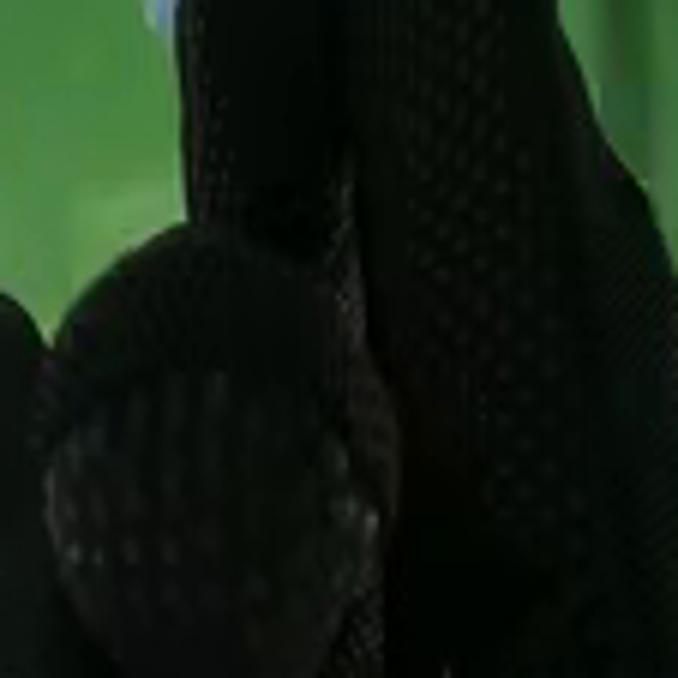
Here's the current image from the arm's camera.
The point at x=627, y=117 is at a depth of one hundred thirty-eight centimetres.
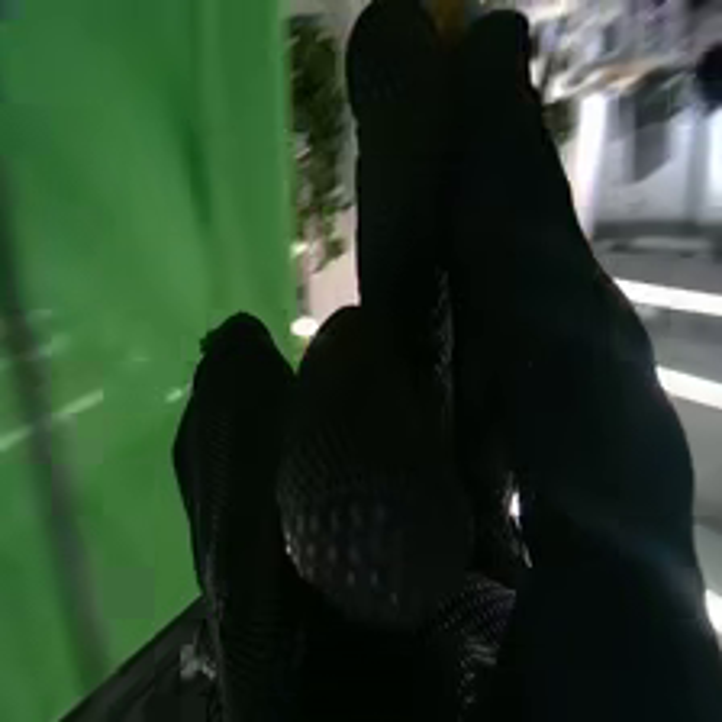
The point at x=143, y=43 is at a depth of one hundred four centimetres.
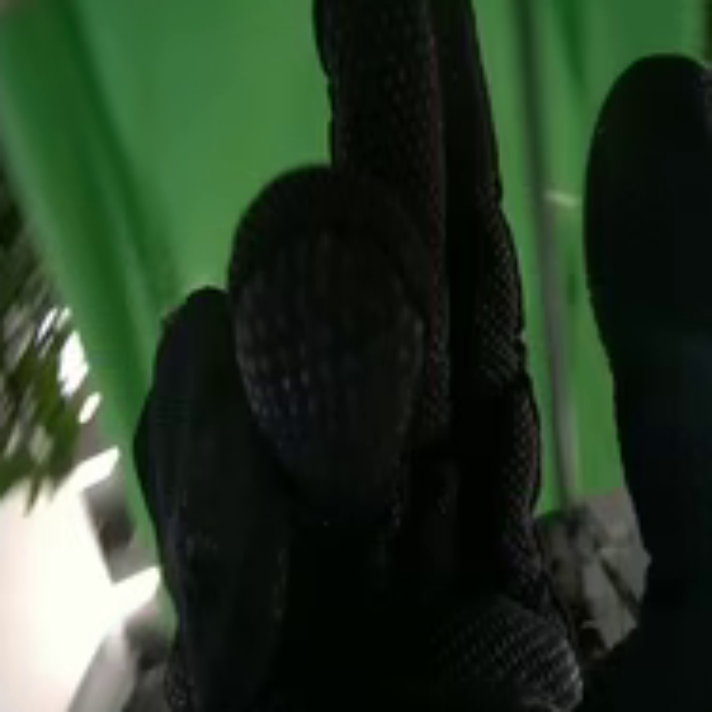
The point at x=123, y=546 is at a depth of three hundred centimetres.
